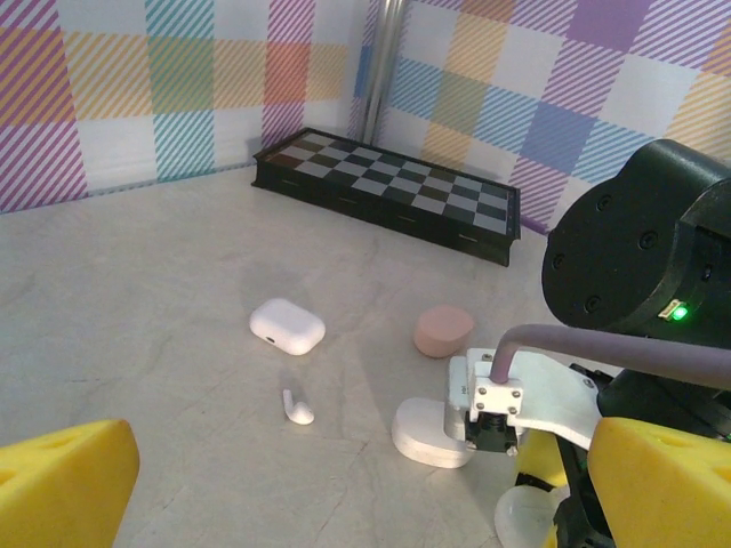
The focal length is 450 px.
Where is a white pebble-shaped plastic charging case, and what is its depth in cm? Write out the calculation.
Location: (288, 325)
Endpoints: (255, 309), (318, 343)
Size in the image = √((318 − 255)² + (343 − 309)²) = 72 px
Real size ≈ 6.0 cm
Distance from the camera = focal length × real size ÷ size in the image = 450 × 6.0 ÷ 72 = 37.5 cm
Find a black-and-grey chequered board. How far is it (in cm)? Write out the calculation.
Location: (388, 188)
Endpoints: (266, 149), (520, 230)
Size in the image = √((520 − 266)² + (230 − 149)²) = 267 px
Real size ≈ 35.6 cm
Distance from the camera = focal length × real size ÷ size in the image = 450 × 35.6 ÷ 267 = 60.0 cm
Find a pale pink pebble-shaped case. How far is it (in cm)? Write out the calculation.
Location: (444, 329)
Endpoints: (417, 321), (468, 342)
Size in the image = √((468 − 417)² + (342 − 321)²) = 55 px
Real size ≈ 5.0 cm
Distance from the camera = focal length × real size ÷ size in the image = 450 × 5.0 ÷ 55 = 40.9 cm
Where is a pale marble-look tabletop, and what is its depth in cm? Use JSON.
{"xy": [138, 297], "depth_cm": 38.6}
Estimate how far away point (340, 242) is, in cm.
53.2
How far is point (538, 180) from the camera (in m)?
0.722
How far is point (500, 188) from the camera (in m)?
0.671
